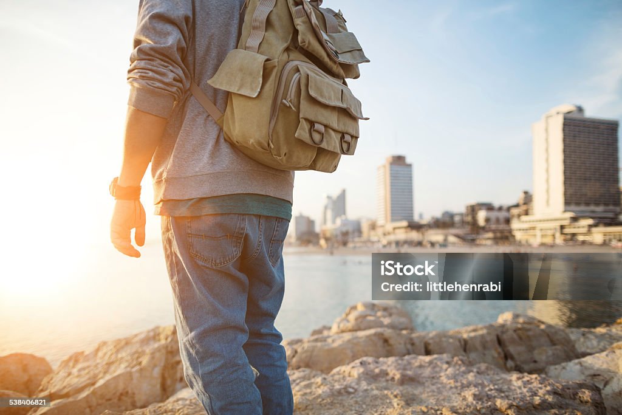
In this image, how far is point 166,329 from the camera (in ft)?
13.2

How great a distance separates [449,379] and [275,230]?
1775 mm

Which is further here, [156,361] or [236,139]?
[156,361]

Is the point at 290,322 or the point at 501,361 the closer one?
the point at 501,361

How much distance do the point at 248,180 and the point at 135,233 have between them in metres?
0.39

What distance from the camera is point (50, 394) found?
10.3 ft

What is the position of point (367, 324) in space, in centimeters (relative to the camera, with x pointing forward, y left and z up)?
(546, -84, -175)

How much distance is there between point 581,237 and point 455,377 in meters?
56.6

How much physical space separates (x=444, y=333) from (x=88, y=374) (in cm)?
377

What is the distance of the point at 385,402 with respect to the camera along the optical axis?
1.92 meters

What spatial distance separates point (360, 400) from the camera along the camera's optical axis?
6.44 ft

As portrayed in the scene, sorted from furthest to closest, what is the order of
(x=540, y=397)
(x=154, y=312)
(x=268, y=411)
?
(x=154, y=312) > (x=540, y=397) > (x=268, y=411)

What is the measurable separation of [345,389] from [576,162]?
220 ft

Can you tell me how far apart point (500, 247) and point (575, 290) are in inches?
2253

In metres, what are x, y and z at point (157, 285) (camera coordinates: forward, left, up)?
(17.02, 7.15, -3.65)

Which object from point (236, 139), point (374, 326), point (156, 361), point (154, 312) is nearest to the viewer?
point (236, 139)

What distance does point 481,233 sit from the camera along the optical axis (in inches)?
2876

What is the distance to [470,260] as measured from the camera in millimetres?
4875

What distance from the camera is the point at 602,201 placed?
5572 cm

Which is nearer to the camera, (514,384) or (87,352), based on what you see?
(514,384)

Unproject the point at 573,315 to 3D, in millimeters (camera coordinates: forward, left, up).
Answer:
(5020, -3611, -1478)

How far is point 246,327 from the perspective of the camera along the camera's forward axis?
1.05 meters

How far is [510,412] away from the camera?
1.74 m
